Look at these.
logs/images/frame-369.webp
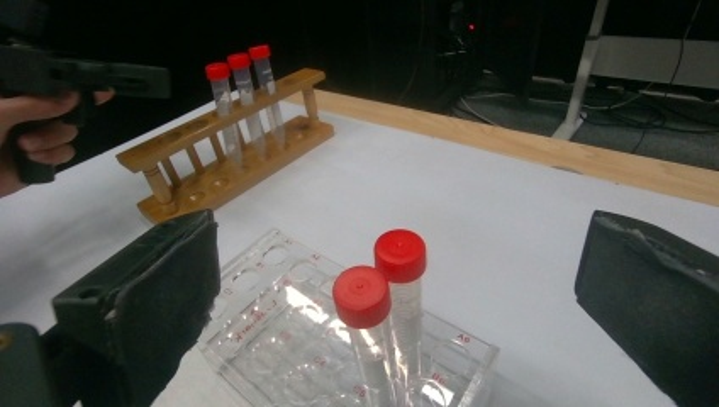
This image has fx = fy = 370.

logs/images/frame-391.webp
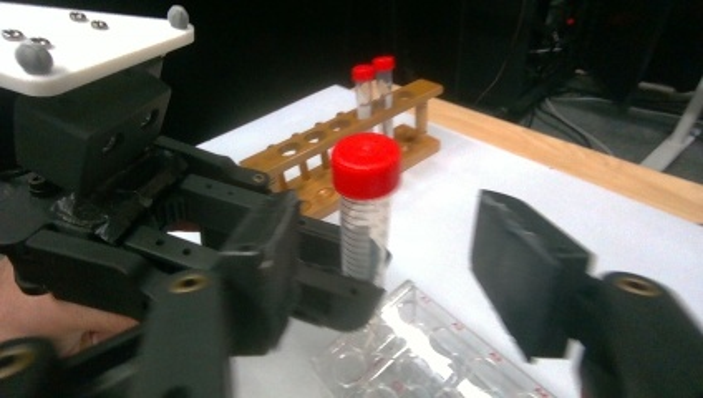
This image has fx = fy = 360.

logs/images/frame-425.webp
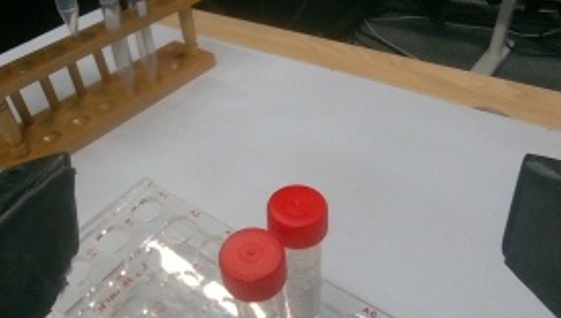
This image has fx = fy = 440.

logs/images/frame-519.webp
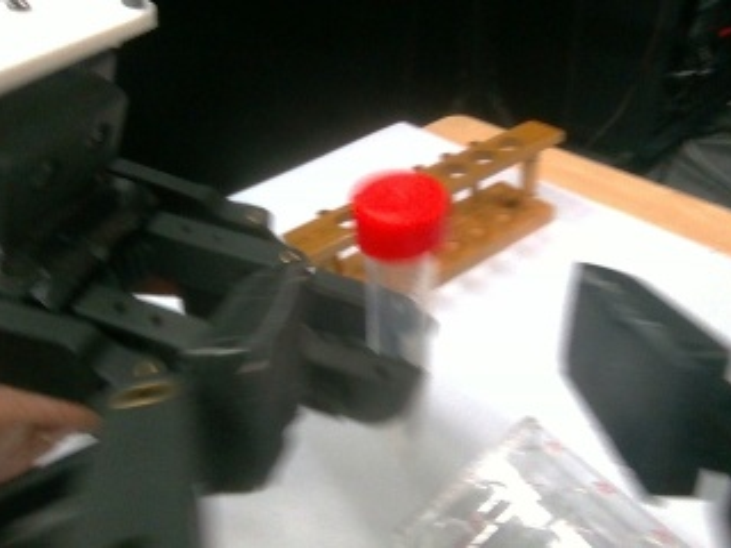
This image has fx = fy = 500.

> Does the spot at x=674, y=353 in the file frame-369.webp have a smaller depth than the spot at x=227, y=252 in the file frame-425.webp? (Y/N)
Y
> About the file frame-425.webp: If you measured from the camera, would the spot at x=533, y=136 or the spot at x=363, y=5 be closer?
the spot at x=533, y=136
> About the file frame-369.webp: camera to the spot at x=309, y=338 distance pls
0.182 m
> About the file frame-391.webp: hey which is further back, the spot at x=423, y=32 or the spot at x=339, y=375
the spot at x=423, y=32
